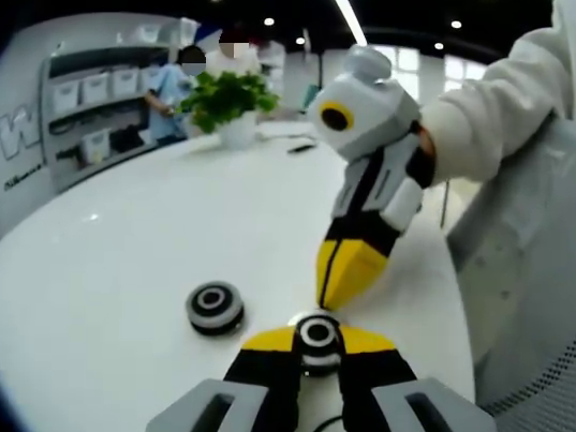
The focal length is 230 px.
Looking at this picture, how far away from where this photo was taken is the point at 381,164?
0.547 feet

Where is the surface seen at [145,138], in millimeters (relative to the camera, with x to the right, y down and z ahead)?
(-1569, -832, 2034)

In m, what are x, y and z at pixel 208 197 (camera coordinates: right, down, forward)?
(-0.134, -0.031, 0.367)

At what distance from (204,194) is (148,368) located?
308 millimetres

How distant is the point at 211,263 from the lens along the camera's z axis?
0.213 metres

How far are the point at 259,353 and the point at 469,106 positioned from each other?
0.797ft

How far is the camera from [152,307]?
0.160 m

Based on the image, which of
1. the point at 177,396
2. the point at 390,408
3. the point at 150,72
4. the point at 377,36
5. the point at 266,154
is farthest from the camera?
the point at 377,36

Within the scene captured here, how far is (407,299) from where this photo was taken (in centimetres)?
15.4

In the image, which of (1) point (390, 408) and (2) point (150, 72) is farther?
(2) point (150, 72)

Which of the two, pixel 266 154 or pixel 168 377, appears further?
pixel 266 154

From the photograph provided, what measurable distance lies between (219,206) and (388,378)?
0.315 m

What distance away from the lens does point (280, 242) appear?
239 millimetres

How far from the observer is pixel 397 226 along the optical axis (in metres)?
0.127

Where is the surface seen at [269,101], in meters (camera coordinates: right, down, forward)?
(-0.070, -0.389, 0.709)

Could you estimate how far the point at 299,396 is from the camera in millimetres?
98

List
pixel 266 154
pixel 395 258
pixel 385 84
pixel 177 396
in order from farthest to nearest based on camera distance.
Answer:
pixel 266 154, pixel 395 258, pixel 385 84, pixel 177 396

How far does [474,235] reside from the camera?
7.65 inches

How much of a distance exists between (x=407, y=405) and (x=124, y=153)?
2.374 meters

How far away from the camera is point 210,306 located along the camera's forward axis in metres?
0.138

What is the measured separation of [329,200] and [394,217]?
8.03 inches

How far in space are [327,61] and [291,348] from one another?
18.332 ft

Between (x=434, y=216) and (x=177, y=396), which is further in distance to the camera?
(x=434, y=216)
